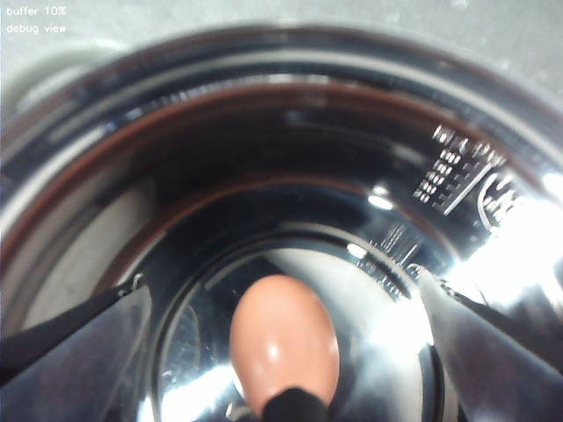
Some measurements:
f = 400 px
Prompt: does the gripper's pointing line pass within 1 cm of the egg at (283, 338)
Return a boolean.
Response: false

